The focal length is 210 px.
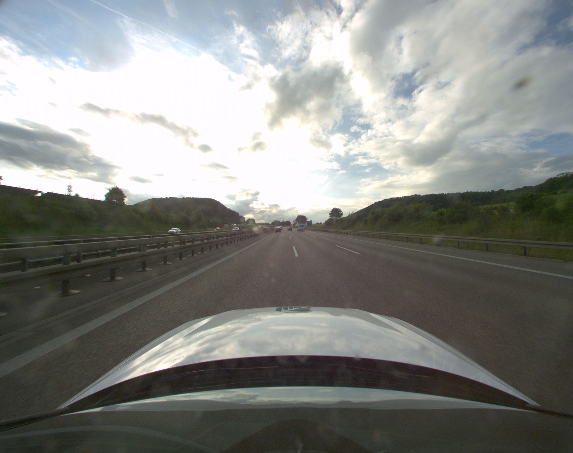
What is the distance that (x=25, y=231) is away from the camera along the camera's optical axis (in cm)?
2579

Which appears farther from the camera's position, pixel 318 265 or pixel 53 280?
pixel 318 265

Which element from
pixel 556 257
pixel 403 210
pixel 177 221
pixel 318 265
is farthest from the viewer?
pixel 177 221

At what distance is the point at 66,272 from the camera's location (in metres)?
4.61

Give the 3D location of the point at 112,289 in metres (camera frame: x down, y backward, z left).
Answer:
(1.57, -5.32, 4.41)

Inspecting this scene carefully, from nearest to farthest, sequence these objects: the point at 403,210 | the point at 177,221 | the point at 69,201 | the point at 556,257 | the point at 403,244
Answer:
the point at 556,257
the point at 403,244
the point at 403,210
the point at 69,201
the point at 177,221

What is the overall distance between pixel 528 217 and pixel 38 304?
2607cm

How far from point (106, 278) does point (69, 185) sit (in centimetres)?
4683

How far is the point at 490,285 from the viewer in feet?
17.3

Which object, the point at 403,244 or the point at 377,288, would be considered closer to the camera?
the point at 377,288

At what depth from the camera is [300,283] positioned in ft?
18.6

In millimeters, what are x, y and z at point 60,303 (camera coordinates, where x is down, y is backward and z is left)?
(1559, -4345, 4669)

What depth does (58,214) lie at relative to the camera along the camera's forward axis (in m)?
31.6

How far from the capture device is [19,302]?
14.0ft

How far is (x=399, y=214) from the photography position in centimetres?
3419

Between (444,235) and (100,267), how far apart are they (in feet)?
75.4

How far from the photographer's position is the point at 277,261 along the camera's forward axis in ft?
31.2

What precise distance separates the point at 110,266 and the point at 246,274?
3623 millimetres

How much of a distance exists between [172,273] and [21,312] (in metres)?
3.45

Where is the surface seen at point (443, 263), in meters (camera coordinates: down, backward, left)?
(1.45, -8.33, -5.93)

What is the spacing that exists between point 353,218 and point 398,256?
4819 centimetres

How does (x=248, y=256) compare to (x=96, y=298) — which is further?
(x=248, y=256)

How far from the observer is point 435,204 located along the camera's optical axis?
3039cm
